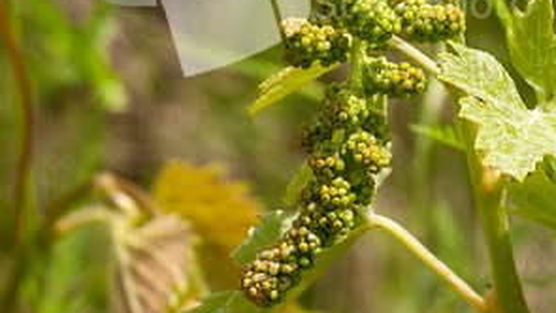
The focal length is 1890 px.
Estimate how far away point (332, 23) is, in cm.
34.3
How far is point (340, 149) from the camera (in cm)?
34.0
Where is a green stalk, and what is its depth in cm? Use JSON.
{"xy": [507, 280], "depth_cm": 36.4}
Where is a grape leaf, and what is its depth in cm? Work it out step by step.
Pixel: (283, 85)
Edges: (249, 106), (334, 65)
Span in the image = sqrt((334 - 249)^2 + (106 - 65)^2) = 94 px
Actual span ≈ 1.8 cm
Depth = focal length * actual span / span in the image = 1890 * 1.8 / 94 = 36.2 cm
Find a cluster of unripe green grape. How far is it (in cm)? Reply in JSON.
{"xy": [347, 102], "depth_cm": 34.0}
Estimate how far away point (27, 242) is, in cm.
50.2
